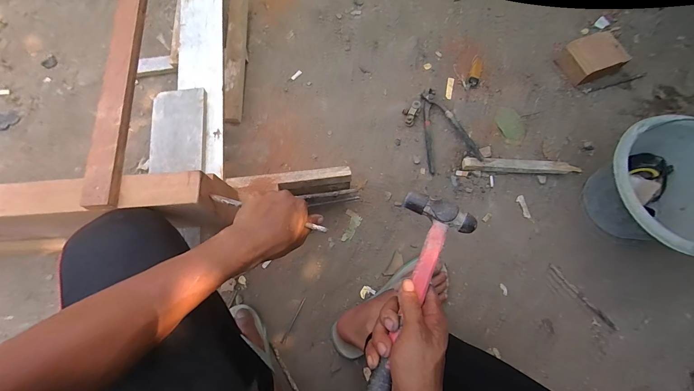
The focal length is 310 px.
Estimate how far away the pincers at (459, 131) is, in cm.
74.8
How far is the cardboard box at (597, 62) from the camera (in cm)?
78.5
